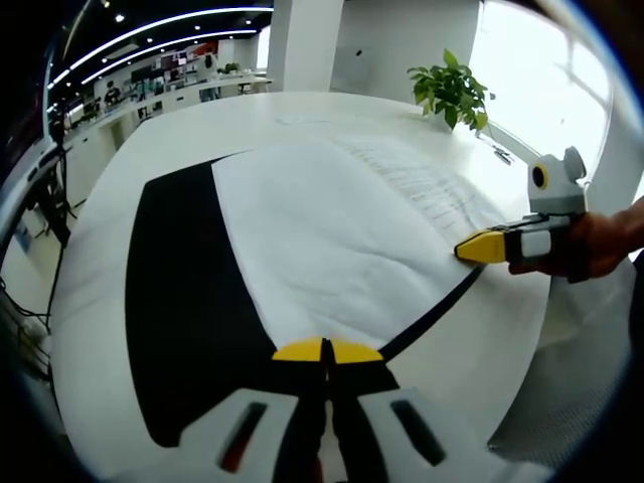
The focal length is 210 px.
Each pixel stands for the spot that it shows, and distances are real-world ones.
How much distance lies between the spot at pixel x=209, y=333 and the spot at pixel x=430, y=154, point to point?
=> 19.1 inches
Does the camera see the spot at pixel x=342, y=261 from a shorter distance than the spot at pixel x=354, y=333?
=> no
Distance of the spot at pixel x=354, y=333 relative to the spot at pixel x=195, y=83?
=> 174.6 inches
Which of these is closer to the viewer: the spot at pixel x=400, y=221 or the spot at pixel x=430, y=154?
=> the spot at pixel x=400, y=221
